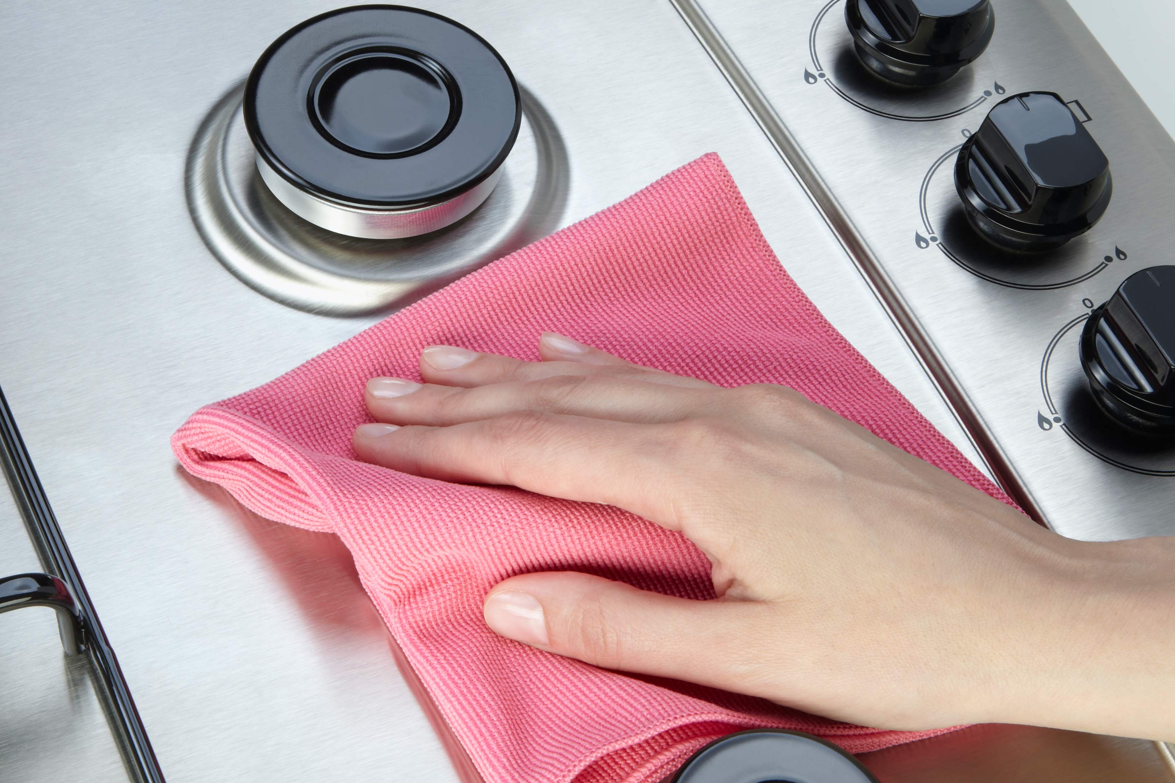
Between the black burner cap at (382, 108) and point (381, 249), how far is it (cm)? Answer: Looks like 3.6 cm.
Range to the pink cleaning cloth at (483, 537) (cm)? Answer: Estimated at 48.4 cm.
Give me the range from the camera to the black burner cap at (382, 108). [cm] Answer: Roughly 55.1 cm from the viewpoint.
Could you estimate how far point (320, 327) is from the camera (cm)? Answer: It's about 54.3 cm away.
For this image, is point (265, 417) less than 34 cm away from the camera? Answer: No
